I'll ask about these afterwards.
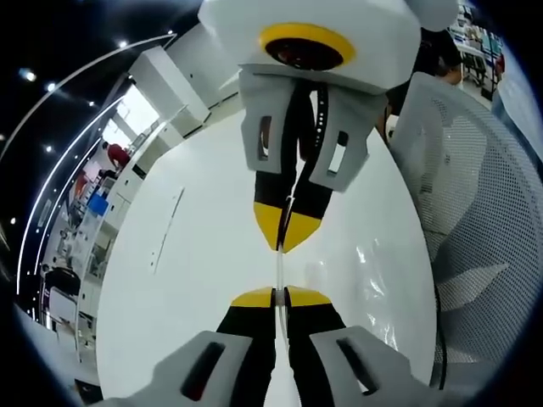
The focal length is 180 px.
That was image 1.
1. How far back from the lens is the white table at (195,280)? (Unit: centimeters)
From where the picture was taken, the white table at (195,280) is about 31.5 centimetres away.
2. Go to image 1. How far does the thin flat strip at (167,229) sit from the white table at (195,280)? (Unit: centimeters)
A straight line from the white table at (195,280) to the thin flat strip at (167,229) would be 23.1 centimetres long.
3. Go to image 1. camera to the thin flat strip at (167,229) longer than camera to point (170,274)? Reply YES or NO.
YES
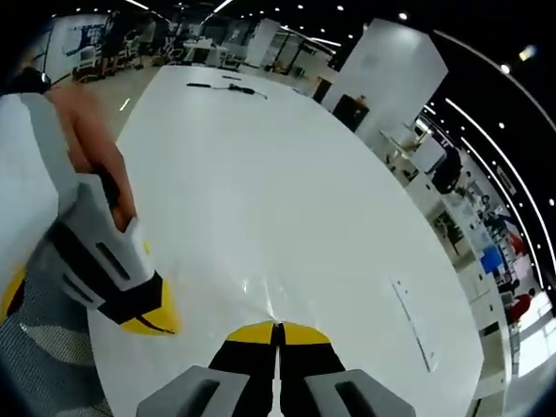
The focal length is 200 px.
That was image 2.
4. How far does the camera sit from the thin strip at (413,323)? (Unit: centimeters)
The thin strip at (413,323) lies at roughly 33.4 centimetres from the camera.
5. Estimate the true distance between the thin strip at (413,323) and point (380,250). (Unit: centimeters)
Taking depth into account, the thin strip at (413,323) and point (380,250) are 21.7 centimetres apart.
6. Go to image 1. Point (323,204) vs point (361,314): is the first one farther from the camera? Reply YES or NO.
NO
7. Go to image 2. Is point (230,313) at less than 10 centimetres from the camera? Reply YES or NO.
NO
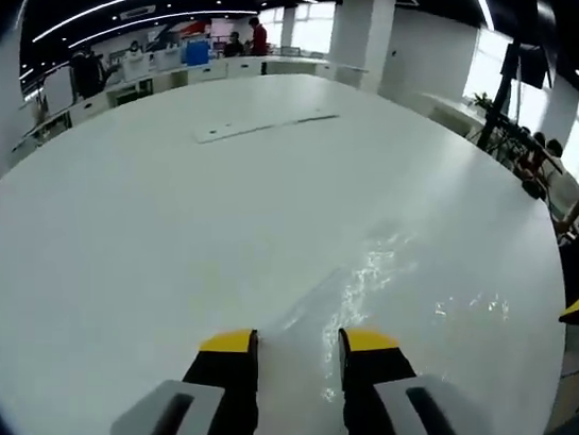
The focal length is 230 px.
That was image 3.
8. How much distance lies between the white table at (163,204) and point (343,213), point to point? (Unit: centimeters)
The white table at (163,204) and point (343,213) sit about 18.3 centimetres from each other.
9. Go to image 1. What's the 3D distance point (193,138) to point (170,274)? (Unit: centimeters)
Point (193,138) and point (170,274) are 73.9 centimetres apart.
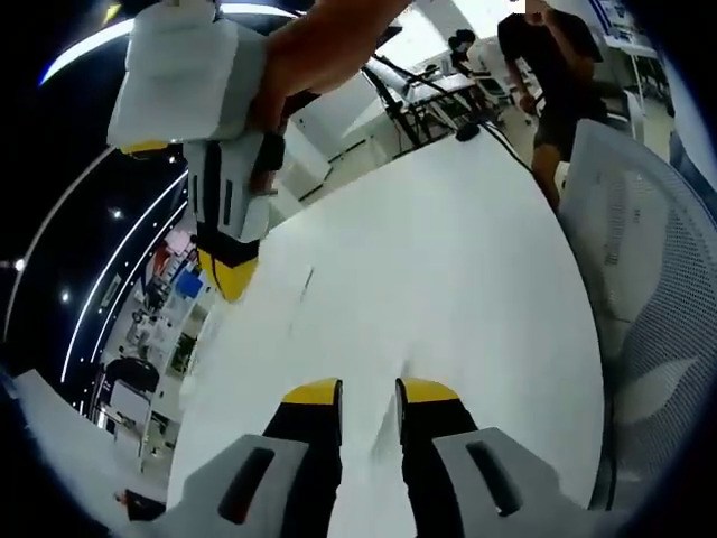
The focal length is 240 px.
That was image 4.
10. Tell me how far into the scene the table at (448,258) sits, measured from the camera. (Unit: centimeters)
The table at (448,258) lies at roughly 38.7 centimetres from the camera.
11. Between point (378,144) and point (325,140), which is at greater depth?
Comparing point (325,140) and point (378,144), the more distant object is point (325,140).
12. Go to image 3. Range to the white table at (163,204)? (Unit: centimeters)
In camera coordinates, the white table at (163,204) has a depth of 20.6 centimetres.
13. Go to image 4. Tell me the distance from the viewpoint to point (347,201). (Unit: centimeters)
From the look of it, point (347,201) is 81.5 centimetres from the camera.
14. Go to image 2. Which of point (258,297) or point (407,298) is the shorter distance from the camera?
Weighing point (258,297) against point (407,298) for camera distance, the nearer is point (258,297).
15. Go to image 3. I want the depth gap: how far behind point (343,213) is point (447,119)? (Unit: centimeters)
The range offset of point (447,119) beyond point (343,213) is 135.7 centimetres.
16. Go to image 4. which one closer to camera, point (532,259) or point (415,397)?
Between point (532,259) and point (415,397), the one more in the foreground is point (415,397).
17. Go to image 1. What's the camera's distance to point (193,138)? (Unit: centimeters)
Point (193,138) lies at roughly 83.7 centimetres from the camera.
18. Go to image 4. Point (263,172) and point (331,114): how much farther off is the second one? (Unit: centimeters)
The depth gap between point (263,172) and the farther point (331,114) is 355.7 centimetres.
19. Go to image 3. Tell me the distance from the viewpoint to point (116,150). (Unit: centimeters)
Seen from the camera, point (116,150) lies at a depth of 30.4 centimetres.
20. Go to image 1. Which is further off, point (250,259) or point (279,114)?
Checking point (250,259) against point (279,114), the farther from the camera turns out to be point (250,259).
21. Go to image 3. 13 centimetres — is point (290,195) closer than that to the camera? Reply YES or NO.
NO
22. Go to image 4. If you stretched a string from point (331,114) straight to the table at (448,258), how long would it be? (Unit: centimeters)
A straight line from point (331,114) to the table at (448,258) would be 445.5 centimetres long.
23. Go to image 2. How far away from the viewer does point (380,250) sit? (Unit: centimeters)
The camera sees point (380,250) at a depth of 46.1 centimetres.
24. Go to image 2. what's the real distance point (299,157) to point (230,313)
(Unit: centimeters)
As the crow flies, point (299,157) to point (230,313) is 49.1 centimetres.
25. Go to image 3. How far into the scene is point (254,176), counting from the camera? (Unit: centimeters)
Point (254,176) has a depth from the camera of 25.1 centimetres.
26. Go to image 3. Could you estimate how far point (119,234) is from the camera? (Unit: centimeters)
The estimated depth of point (119,234) from the camera is 17.2 centimetres.
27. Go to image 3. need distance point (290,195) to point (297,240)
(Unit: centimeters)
Straight-line distance, point (290,195) to point (297,240): 6.1 centimetres.
